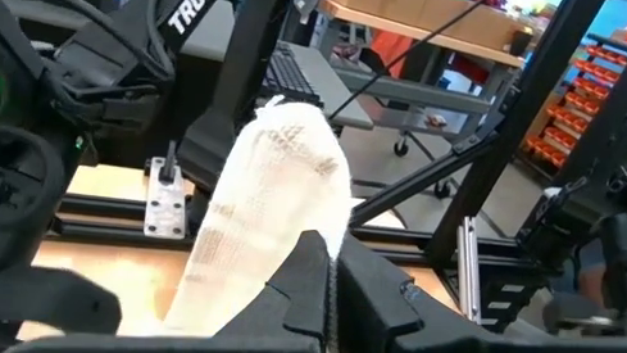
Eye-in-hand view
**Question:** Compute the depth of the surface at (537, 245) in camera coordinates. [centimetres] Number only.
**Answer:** 74.4

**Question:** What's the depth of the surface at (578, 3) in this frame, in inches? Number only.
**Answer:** 18.6

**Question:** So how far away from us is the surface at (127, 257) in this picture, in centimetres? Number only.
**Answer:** 48.3

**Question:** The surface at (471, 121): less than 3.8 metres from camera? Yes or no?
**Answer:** yes

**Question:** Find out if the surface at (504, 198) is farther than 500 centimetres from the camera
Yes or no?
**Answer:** no

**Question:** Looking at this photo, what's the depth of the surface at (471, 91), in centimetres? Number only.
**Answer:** 270.6

